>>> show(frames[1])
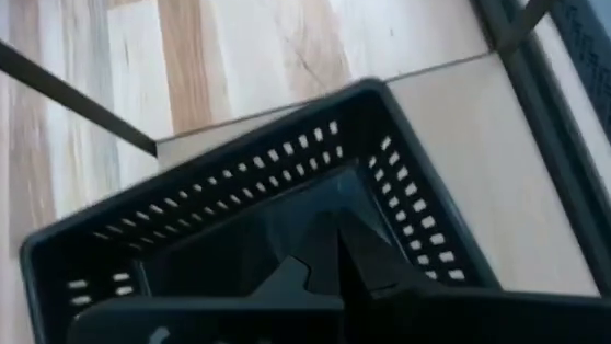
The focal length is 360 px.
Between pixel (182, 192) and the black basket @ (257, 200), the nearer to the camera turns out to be pixel (182, 192).
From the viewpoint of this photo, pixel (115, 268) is 16.8 cm away.
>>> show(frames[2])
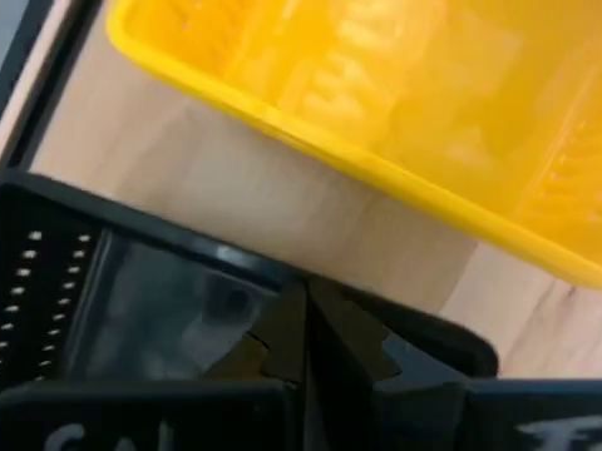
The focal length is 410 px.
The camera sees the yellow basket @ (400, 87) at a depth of 21.1 cm.
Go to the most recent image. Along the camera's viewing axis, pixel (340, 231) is 21.8 cm out.
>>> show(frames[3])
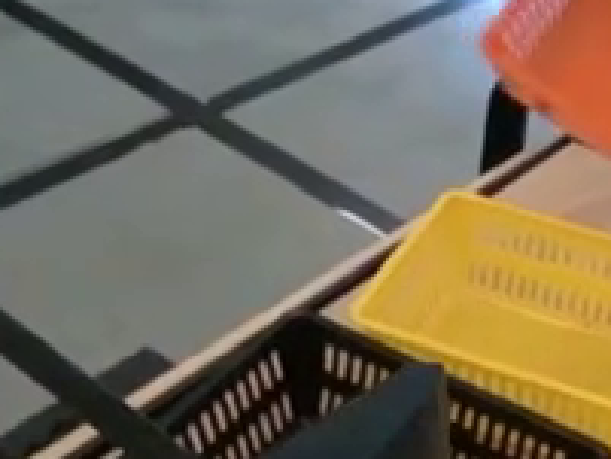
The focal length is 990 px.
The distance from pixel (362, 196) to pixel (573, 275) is 168.8 cm.
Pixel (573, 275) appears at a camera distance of 47.8 cm.
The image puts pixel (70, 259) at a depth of 203.1 cm.
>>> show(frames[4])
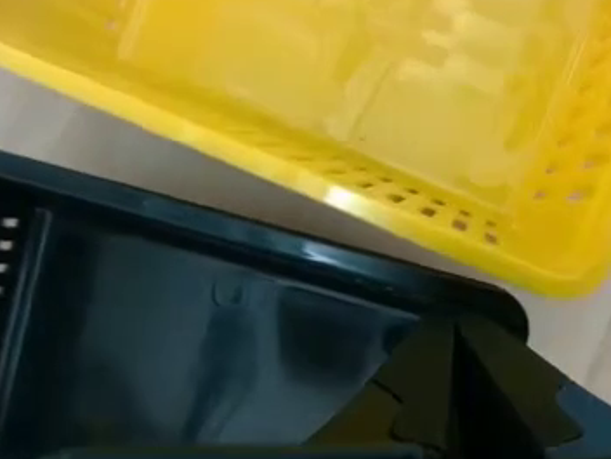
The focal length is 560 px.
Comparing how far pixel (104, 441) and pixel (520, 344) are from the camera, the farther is pixel (104, 441).
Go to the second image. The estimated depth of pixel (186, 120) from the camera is 21.9 cm.
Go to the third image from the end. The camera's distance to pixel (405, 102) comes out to 21.1 cm.
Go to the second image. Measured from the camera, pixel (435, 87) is 21.0 cm away.
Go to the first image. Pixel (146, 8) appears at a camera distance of 27.9 cm.
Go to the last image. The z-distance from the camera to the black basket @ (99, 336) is 21.5 cm.
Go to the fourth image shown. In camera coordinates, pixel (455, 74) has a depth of 19.7 cm.
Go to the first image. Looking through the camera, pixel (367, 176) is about 18.7 cm away.
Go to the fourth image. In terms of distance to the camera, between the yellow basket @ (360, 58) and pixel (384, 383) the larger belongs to the yellow basket @ (360, 58).
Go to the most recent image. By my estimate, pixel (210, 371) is 20.5 cm from the camera.
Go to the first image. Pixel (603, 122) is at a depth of 21.6 cm.
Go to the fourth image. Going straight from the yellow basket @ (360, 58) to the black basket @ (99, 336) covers 13.7 cm.
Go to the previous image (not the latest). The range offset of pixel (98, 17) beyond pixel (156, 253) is 84.0 cm.
